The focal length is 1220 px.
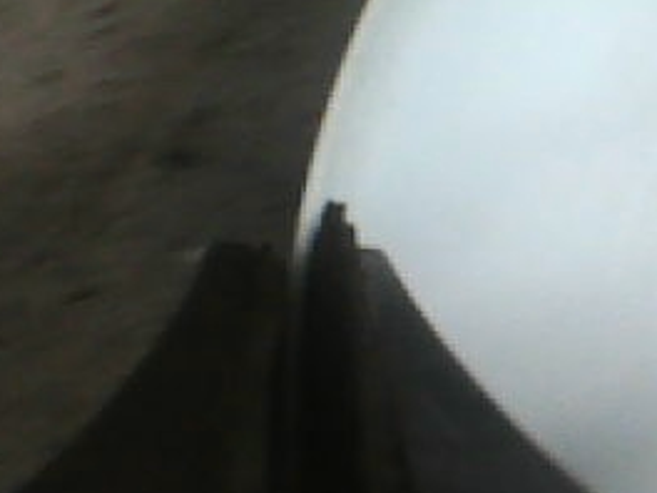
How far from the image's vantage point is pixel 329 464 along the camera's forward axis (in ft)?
0.34

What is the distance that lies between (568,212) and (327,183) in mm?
36

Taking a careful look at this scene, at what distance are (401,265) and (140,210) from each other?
0.04 m

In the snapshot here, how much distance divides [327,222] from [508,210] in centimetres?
4.3

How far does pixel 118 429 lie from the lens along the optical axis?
8.9 centimetres

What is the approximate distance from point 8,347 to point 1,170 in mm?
25

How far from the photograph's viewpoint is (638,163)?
0.574 feet

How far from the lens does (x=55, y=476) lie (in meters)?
0.08

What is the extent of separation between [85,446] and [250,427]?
12mm

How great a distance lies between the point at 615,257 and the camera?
175mm

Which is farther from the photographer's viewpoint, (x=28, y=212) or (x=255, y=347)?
(x=28, y=212)

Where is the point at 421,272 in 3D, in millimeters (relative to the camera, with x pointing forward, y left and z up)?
(163, -12, -3)

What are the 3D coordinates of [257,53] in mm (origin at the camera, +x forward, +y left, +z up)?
(192, 11, 30)

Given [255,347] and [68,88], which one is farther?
[68,88]

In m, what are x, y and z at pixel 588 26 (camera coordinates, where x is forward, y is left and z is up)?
(0.171, -0.037, 0.031)

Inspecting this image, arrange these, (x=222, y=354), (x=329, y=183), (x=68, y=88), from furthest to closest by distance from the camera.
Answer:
(x=68, y=88) → (x=329, y=183) → (x=222, y=354)

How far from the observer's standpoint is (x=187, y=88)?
188 mm

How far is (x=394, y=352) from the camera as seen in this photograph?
10.1 cm

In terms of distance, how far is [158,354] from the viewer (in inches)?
4.07

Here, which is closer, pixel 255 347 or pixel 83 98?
pixel 255 347

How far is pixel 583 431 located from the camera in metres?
0.17

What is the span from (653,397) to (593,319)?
0.01 meters

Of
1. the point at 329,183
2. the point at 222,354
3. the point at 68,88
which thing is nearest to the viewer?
the point at 222,354
